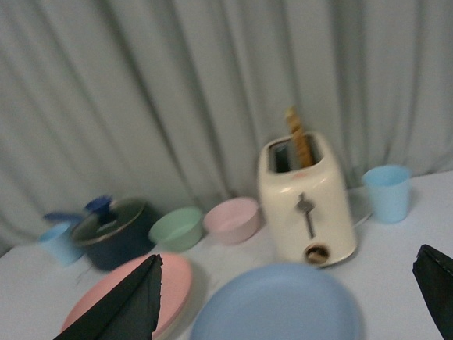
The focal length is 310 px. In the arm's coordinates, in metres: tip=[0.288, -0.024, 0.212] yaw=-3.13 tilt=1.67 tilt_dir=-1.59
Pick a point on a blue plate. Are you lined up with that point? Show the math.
Blue plate: pixel (282, 316)
Where the gripper would land if it went straight down: below the picture
Error right in the picture ≈ -0.043 m
Error up in the picture ≈ 0.246 m
Picture right, in the arm's axes = (cos(yaw), sin(yaw)) = (cos(-3.13), sin(-3.13)) = (-1.000, -0.012)
Picture up, in the arm's axes = (-sin(yaw), cos(yaw)) = (0.012, -1.000)
Move = error right · picture right + error up · picture up = -0.043 · (-1.000, -0.012) + 0.246 · (0.012, -1.000) = (0.046, -0.245) m
Target = tip + move = (0.288, -0.024) + (0.046, -0.245) = (0.334, -0.269) m
Distance to move = √(0.046² + (-0.245)²) = 0.249 m
Lined up (within 0.02 m)? 0.249 ≥ 0.02, so no
